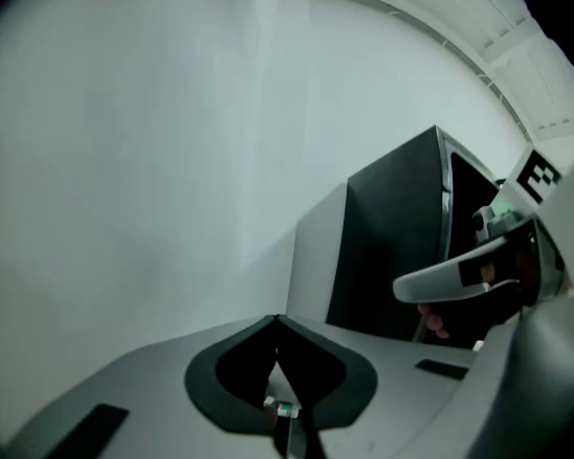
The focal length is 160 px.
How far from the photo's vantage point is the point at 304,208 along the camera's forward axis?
53.4 centimetres

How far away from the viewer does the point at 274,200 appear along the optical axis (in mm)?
451

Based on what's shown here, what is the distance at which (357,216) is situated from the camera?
0.457 meters

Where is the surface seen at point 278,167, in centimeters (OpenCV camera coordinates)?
(-2.4, -18.2, 44.9)

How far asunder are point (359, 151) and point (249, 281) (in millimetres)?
600

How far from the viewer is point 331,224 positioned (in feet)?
1.789

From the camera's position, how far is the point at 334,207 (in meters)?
0.544

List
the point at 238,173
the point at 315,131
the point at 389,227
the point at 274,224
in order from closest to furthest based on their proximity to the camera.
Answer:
the point at 389,227 < the point at 238,173 < the point at 274,224 < the point at 315,131

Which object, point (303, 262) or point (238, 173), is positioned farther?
point (303, 262)

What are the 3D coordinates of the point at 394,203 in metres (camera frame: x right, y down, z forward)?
(0.228, -0.057, 0.305)

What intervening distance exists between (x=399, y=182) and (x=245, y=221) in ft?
1.279

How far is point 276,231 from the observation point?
0.454 meters

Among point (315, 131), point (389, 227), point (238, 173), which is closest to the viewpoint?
point (389, 227)

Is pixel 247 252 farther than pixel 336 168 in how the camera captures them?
No

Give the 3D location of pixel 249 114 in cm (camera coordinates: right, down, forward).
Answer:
(-10.2, -34.2, 40.3)

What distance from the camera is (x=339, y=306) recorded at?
0.480 metres

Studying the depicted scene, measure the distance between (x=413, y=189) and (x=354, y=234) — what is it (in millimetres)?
235

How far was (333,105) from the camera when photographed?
0.520 meters

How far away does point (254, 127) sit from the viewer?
0.429 m

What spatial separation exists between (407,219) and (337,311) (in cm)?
37.3

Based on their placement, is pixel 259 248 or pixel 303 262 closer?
pixel 259 248

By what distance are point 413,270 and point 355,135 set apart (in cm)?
52.2

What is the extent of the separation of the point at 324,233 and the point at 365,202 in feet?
0.577
